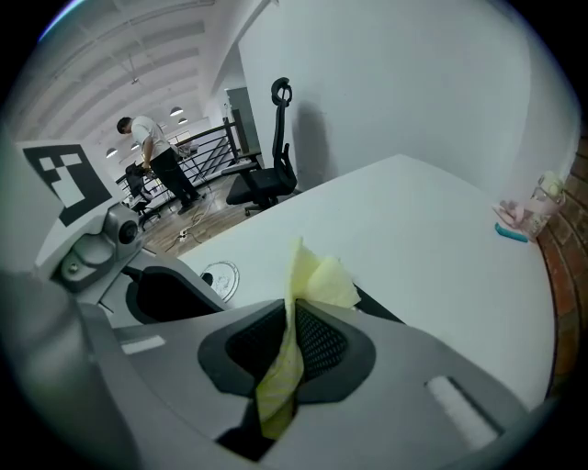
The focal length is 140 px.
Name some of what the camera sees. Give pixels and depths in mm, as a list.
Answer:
- pale yellow cloth [309,281]: 114 mm

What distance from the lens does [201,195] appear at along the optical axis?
2.220 metres

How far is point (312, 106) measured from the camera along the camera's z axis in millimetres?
802

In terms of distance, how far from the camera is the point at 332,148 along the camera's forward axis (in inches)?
34.66

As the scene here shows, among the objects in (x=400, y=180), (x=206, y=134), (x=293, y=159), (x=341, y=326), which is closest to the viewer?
(x=341, y=326)

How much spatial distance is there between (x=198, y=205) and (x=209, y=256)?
2.281 m

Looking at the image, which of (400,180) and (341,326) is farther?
(400,180)

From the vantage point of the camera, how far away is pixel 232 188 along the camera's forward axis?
1.062 m

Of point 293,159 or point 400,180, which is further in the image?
point 293,159

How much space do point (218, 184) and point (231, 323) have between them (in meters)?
2.884

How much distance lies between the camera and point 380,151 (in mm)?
602

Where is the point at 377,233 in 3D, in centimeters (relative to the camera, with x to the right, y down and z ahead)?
(11.7, 0.3, 17.4)

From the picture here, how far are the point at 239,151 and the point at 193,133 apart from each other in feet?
5.650

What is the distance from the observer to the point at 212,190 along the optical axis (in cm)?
226.2

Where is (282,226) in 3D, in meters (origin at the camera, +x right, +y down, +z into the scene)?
(-0.015, -0.008, 0.211)

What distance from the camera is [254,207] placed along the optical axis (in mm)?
1439

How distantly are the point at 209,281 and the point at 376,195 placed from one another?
311mm

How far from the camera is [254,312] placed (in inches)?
3.24
